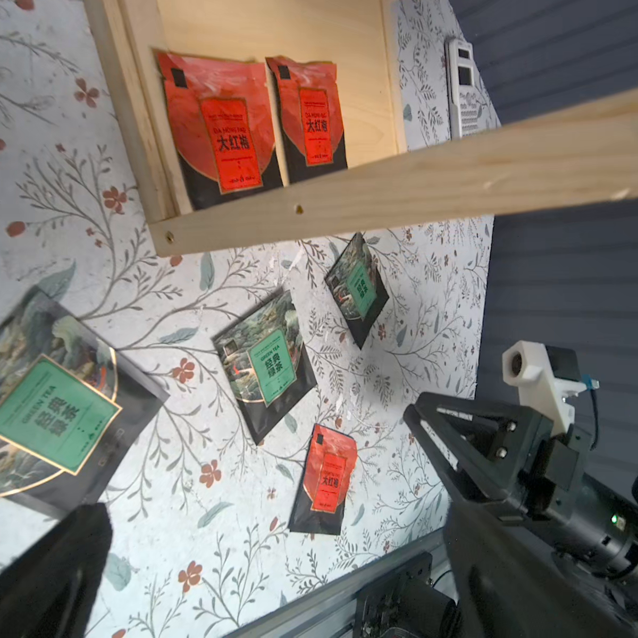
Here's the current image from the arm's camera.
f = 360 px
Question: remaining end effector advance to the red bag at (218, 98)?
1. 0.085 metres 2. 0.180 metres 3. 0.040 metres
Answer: 2

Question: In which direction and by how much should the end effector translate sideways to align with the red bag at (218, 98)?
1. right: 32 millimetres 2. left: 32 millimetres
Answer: 2

